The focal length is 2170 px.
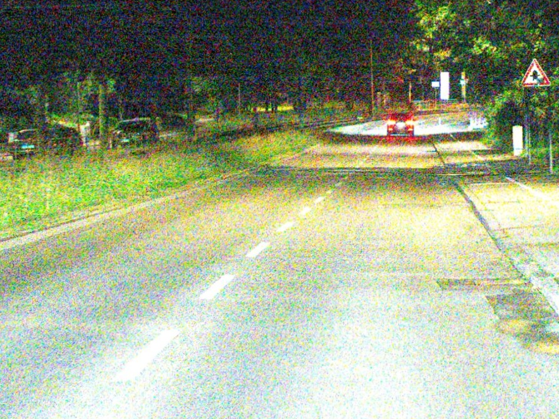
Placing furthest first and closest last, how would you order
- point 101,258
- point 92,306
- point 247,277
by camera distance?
point 101,258, point 247,277, point 92,306

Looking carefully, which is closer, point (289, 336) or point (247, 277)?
point (289, 336)

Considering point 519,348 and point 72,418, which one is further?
point 519,348

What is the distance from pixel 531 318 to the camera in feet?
56.2

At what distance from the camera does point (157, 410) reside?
11.7 meters

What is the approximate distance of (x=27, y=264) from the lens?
2273 cm

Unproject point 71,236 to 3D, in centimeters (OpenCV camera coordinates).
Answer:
(-264, 34, 2774)

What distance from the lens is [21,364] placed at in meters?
13.8

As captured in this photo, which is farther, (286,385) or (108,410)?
(286,385)

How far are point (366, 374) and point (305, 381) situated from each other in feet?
1.65

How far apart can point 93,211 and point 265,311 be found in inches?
634

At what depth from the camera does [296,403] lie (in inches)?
469

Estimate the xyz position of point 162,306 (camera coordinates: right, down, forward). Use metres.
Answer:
(-0.96, 0.79, 17.92)

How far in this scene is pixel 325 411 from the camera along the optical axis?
460 inches

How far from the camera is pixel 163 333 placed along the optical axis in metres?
15.5

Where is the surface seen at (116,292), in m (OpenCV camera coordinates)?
(-1.45, 0.73, 19.37)

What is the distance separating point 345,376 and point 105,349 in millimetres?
2151

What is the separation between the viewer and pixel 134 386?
41.3 ft

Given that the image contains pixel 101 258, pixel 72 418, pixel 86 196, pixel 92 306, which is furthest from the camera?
pixel 86 196

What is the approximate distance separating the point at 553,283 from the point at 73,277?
4578 millimetres

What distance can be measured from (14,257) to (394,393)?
11.8 m

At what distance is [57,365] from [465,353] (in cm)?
284

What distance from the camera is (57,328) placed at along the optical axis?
16050 mm
